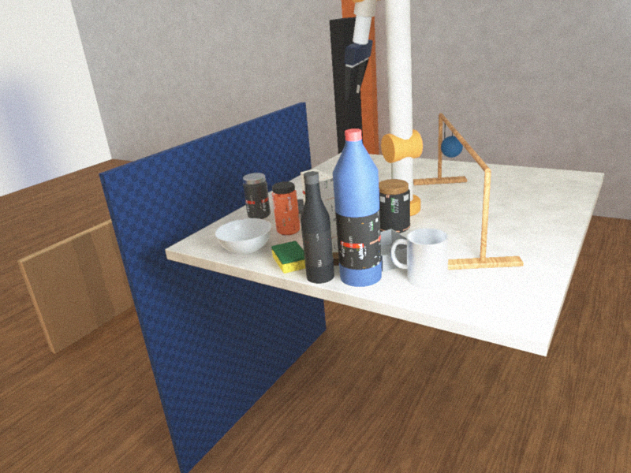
1. Range to the spot at 282,258 in meters? Round it. Just the number.
1.1
2. What's the distance from my viewpoint to the jar near 394,205 in meters? Round it. Just the number.
1.2
3. Estimate depth: the spot at 284,217. Measure in meters. Round it. Just the number.
1.3
4. Could you estimate how far the sponge near 289,256 is from the camera in meters? Round it. Just the number.
1.1
5. Work out how much farther the spot at 105,276 lies from the camera than the spot at 293,251 does. Measure in meters. Round it. Just the number.
1.5
6. Is the bowl near 244,233 less than 0.55 m from the camera?
No.
7. Say the depth of the spot at 135,292. Measure in meters. Round it. Just the number.
1.4
